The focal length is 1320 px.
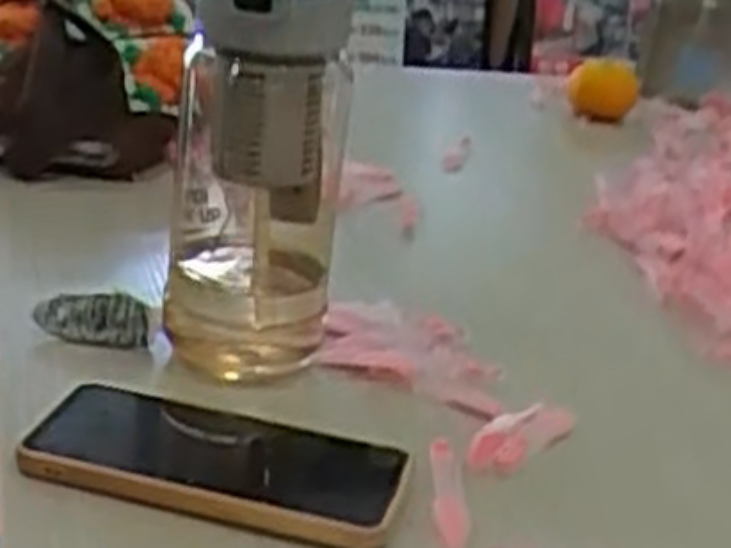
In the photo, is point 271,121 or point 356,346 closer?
point 271,121

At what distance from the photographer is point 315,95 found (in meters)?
0.578

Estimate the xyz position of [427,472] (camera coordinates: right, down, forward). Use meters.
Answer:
(0.026, 0.083, 0.552)

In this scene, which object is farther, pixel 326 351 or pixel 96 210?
pixel 96 210

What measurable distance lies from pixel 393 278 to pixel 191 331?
41.6 centimetres

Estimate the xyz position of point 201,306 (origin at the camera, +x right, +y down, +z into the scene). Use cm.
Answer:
(-7.9, 1.6, 62.9)

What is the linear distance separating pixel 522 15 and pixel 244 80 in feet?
6.512

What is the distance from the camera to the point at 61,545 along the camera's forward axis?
0.558m

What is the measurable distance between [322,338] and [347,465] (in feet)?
0.207

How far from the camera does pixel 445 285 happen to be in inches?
42.68

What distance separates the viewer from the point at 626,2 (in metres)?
2.496

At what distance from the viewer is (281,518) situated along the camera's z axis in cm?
50.5

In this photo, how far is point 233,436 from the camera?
62.9 cm

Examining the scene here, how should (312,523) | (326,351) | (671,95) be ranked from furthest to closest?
(671,95) → (326,351) → (312,523)

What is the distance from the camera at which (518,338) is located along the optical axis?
0.807m

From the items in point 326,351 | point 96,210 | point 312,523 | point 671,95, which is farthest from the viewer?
point 671,95

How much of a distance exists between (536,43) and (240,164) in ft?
6.357

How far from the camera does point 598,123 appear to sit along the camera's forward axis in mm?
1180

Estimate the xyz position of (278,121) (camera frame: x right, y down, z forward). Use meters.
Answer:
(-0.037, -0.065, 0.566)

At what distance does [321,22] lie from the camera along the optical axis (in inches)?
21.84

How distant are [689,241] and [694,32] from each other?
0.467 meters

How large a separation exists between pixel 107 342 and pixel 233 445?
0.263 ft

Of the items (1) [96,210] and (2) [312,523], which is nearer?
(2) [312,523]
